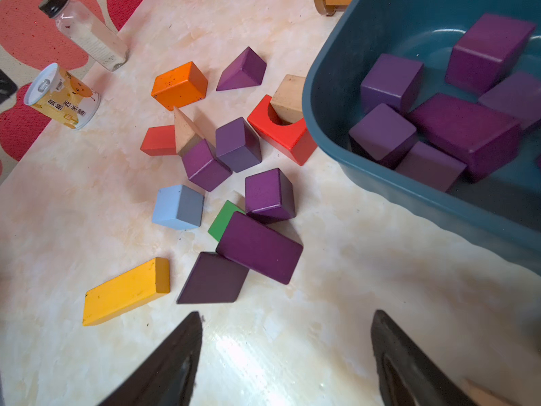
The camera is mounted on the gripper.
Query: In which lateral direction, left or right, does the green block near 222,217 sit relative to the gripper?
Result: Left
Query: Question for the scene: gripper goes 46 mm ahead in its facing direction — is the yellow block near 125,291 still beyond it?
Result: Yes
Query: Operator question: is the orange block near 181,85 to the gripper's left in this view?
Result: Yes
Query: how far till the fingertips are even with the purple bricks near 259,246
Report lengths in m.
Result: 0.065 m
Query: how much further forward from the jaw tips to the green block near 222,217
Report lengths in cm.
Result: 10.1 cm
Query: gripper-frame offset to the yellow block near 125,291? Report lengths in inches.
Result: 5.6 in left, 3.0 in down, 3.3 in forward
